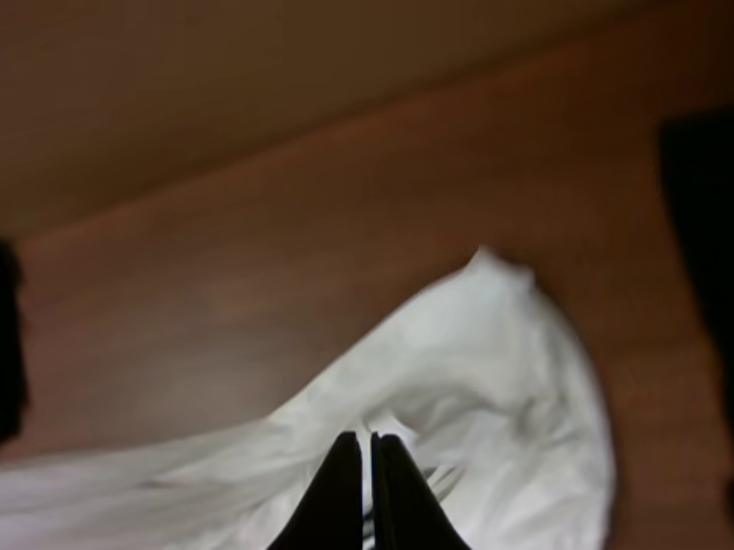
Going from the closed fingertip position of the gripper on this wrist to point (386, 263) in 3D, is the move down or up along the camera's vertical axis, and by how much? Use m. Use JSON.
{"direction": "up", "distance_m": 0.045}

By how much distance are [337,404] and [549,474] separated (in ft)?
0.577

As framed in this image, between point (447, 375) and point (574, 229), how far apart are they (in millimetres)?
157

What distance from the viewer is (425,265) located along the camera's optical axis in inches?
17.20

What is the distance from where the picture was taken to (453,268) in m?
0.427

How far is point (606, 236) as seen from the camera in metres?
0.389

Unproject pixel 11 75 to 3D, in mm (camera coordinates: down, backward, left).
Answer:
(-161, -399, 286)

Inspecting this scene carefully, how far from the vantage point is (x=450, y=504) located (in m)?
0.367

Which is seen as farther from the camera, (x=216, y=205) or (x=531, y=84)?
(x=216, y=205)

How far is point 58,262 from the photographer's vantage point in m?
0.607

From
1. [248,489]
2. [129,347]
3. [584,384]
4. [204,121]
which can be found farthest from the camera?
[129,347]

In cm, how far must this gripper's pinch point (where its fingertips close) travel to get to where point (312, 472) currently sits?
35.2

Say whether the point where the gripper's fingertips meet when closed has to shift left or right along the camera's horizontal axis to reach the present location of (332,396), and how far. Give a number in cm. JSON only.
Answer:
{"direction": "left", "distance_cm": 3.1}

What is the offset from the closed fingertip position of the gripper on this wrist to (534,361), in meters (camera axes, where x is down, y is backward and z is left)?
(0.031, -0.279, -0.126)

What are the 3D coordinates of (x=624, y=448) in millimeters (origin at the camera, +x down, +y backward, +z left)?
(123, -345, -182)

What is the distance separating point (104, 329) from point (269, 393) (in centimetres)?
22.7

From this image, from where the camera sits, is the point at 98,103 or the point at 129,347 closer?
the point at 98,103

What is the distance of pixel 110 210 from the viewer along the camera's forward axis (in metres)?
0.599

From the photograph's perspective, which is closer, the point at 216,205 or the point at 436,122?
the point at 436,122

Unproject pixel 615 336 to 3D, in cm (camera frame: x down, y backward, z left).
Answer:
(4.6, -36.7, -18.7)

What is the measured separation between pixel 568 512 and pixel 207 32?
0.448 metres

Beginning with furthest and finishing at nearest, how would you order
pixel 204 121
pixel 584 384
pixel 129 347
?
pixel 129 347 → pixel 204 121 → pixel 584 384

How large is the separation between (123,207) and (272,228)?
0.216 m

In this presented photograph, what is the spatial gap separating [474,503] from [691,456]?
0.498 feet

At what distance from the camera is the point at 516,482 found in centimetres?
35.7

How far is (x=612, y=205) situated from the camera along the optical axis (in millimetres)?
394

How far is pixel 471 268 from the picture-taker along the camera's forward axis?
0.418 metres
